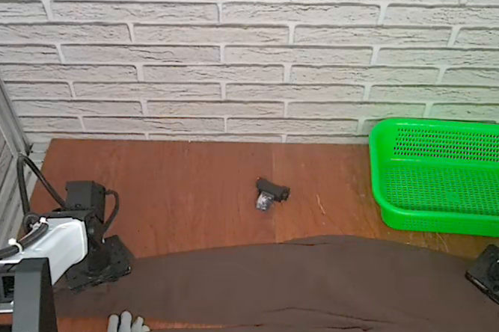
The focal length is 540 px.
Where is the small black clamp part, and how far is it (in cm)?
(267, 193), 114.1 cm
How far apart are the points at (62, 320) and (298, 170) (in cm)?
58.3
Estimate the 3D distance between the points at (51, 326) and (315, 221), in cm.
67.4
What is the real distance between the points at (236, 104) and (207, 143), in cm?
12.5
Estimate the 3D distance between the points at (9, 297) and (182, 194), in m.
0.61
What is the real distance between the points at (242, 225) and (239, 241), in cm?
4.2
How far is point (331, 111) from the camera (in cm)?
120.7
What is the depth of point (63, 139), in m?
1.25
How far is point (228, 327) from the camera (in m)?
0.96
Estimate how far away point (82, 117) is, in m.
1.22
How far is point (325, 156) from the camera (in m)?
1.24
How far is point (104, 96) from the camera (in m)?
1.17
